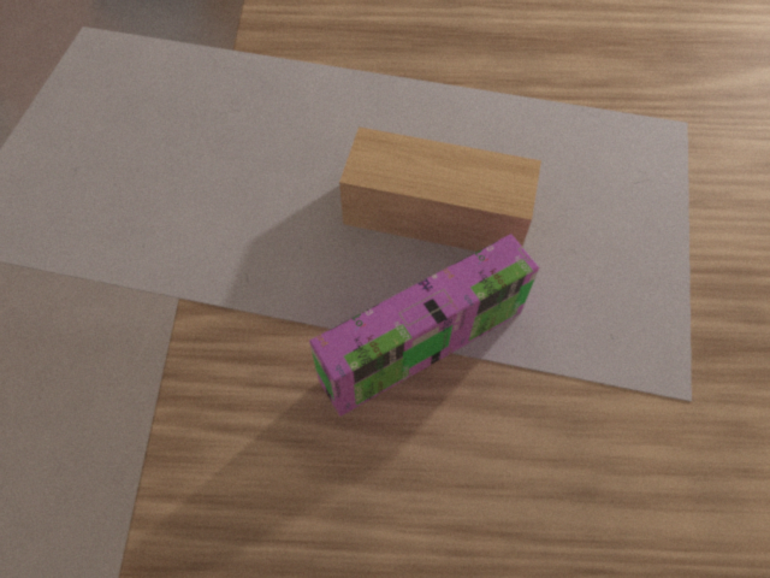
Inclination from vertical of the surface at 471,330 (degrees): 0 deg
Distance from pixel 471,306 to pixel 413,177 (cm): 11.1 cm
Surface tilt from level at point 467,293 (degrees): 0 deg
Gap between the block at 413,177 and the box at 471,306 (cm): 2.3 cm
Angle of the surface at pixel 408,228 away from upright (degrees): 0 deg
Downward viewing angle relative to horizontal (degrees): 61 deg
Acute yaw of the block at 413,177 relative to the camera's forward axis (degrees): 77 deg
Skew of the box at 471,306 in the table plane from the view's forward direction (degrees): 59 deg
